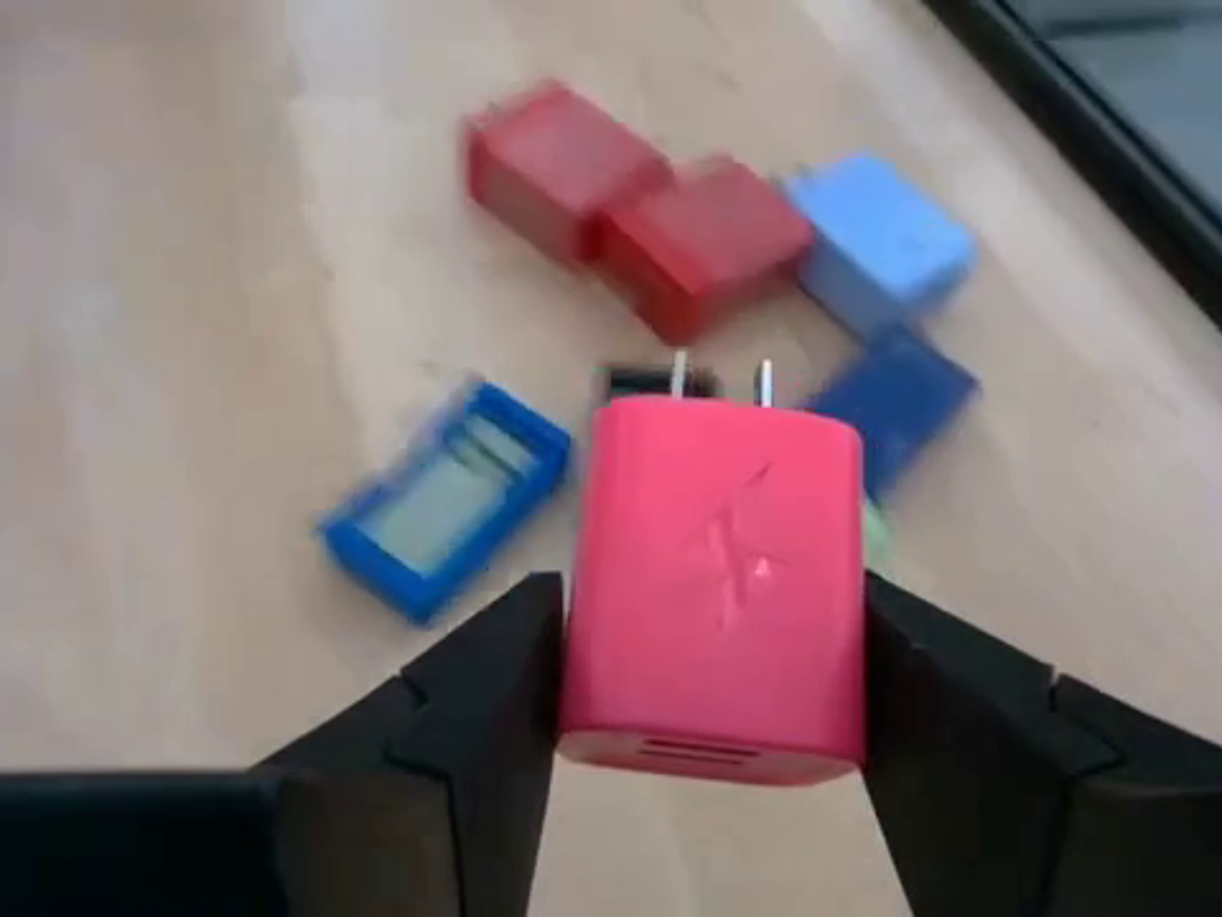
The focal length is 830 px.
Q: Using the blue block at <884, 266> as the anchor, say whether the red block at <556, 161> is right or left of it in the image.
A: left
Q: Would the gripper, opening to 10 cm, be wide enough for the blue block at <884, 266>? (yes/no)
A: yes
